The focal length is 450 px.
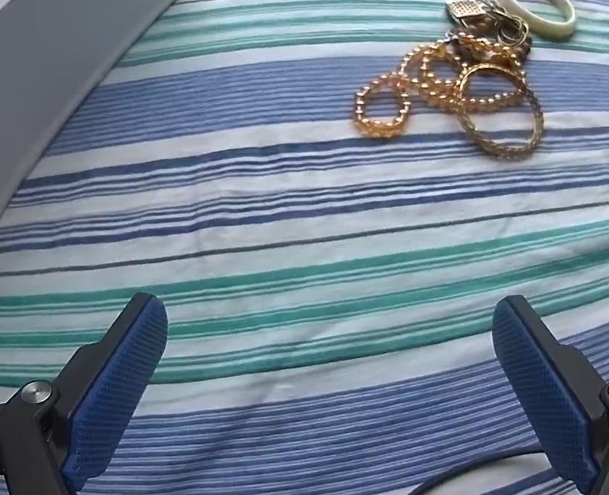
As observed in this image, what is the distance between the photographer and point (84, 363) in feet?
0.282

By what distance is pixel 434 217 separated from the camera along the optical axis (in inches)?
9.23

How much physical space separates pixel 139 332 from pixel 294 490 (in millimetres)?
122

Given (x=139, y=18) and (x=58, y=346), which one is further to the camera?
(x=139, y=18)

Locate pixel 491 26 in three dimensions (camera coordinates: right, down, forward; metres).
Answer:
(0.144, -0.166, 0.290)

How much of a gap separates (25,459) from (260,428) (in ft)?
0.467

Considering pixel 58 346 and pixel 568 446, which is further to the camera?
pixel 58 346

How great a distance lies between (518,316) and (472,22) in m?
0.270

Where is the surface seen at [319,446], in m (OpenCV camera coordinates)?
(0.006, 0.091, 0.189)

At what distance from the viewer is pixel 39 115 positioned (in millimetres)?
221

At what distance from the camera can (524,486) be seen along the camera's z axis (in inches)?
7.10

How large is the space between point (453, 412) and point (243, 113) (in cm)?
20.0

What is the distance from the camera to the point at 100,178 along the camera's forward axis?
23.4 cm

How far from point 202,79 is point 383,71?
11.8 centimetres

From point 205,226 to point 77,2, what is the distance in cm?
15.0

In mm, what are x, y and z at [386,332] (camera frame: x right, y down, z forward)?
(39, 42, 211)

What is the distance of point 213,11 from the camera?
0.948 ft

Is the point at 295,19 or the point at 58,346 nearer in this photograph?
the point at 58,346

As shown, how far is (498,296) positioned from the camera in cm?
21.9

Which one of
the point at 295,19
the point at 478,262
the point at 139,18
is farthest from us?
the point at 295,19

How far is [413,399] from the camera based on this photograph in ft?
0.651

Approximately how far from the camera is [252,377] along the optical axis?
199 mm

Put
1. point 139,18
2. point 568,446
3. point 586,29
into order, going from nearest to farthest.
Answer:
point 568,446 < point 139,18 < point 586,29
